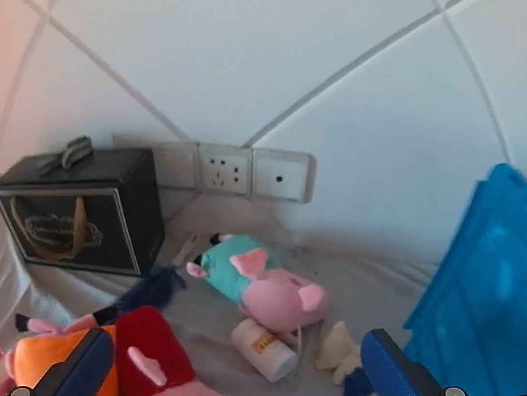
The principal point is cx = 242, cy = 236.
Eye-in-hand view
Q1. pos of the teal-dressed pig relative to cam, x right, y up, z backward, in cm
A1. (3.0, -4.7, -34.6)

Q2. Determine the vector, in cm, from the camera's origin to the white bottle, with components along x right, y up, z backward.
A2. (3.2, -11.8, -31.9)

